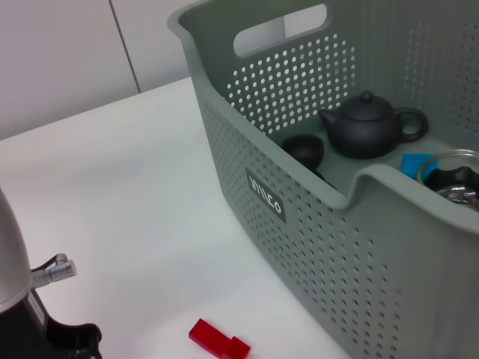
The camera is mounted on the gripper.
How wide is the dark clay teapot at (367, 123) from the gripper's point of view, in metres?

0.094 metres.

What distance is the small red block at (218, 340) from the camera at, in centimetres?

35.3 centimetres.

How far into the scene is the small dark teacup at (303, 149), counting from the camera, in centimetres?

51.0 centimetres.

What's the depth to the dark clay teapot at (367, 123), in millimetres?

484 millimetres.

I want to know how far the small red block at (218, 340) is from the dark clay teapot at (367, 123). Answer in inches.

10.7 inches.

